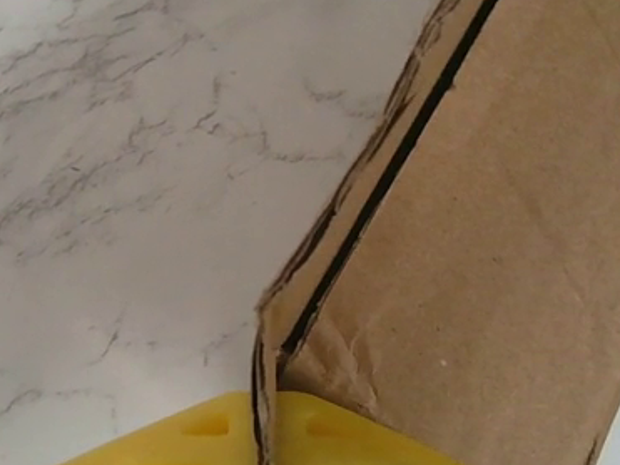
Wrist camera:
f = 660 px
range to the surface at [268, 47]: 311 mm
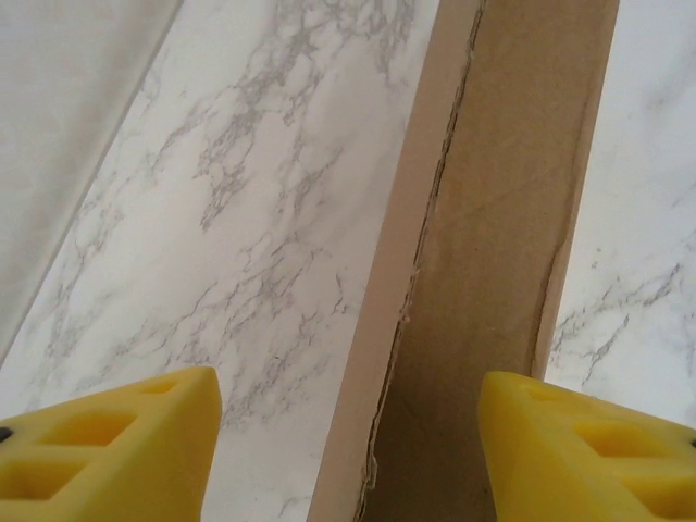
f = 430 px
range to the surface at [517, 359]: 114 mm
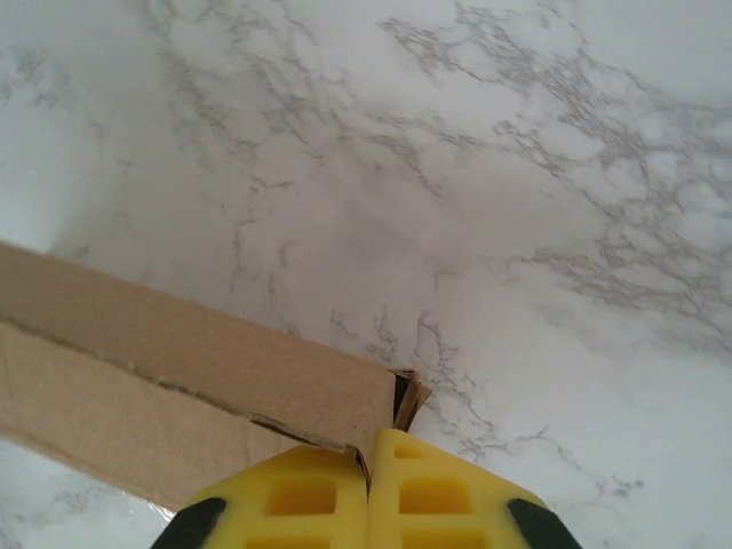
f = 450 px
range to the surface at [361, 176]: 301 mm
